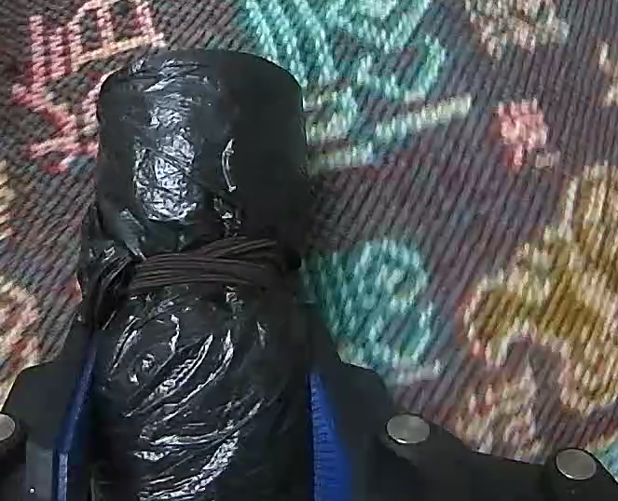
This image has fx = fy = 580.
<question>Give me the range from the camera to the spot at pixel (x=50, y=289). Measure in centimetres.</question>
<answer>12.9 centimetres</answer>
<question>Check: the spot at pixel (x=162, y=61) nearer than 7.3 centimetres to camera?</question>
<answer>no</answer>
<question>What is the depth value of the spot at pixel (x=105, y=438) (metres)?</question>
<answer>0.091 metres</answer>
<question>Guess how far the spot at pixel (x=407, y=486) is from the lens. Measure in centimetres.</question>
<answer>7.7 centimetres</answer>
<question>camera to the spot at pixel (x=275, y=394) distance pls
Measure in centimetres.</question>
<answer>9.3 centimetres</answer>
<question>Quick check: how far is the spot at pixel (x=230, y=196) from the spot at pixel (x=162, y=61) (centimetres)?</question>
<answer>3.1 centimetres</answer>
